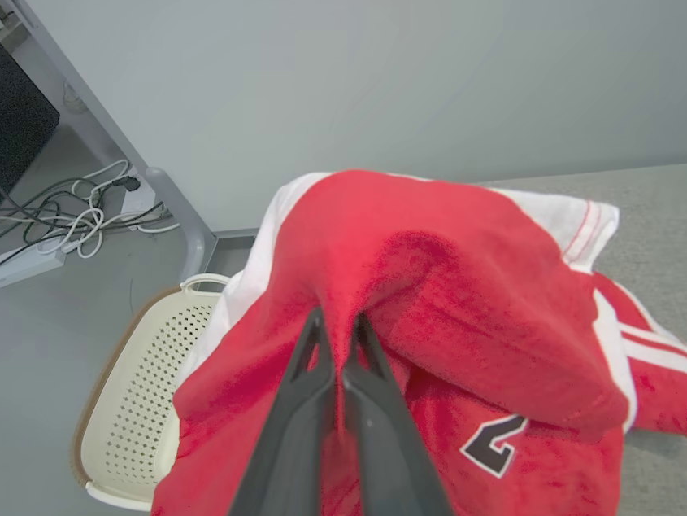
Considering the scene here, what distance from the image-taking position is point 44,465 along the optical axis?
690mm

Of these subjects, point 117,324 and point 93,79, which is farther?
point 117,324

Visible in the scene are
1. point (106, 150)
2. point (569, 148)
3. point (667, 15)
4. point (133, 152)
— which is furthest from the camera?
point (106, 150)

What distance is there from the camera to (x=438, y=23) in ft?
1.413

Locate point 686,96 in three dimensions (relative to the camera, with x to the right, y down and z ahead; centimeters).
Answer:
(39.7, -18.7, 45.1)

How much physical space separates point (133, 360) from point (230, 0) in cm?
48.4

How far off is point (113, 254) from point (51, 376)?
0.299 meters

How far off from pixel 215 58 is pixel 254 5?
90 millimetres

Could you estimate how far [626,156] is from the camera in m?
0.528

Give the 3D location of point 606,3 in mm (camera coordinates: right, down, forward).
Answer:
(262, -254, 390)

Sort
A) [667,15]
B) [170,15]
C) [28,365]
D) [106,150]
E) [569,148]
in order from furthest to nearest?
[106,150], [28,365], [569,148], [170,15], [667,15]

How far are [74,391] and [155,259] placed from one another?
31.0 cm

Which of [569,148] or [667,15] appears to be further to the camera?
[569,148]

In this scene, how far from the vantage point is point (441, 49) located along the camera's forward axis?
452 mm

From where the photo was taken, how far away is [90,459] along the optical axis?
19.33 inches

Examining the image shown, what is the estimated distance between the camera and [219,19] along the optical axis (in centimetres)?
46.0

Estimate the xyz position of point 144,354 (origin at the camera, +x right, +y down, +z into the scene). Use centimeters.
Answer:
(-28.7, 13.9, 57.9)

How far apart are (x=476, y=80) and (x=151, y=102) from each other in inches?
17.35

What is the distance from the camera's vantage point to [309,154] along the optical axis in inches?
23.75

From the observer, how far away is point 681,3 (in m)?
0.378

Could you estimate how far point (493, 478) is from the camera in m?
0.134

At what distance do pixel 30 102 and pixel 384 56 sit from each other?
4.477ft
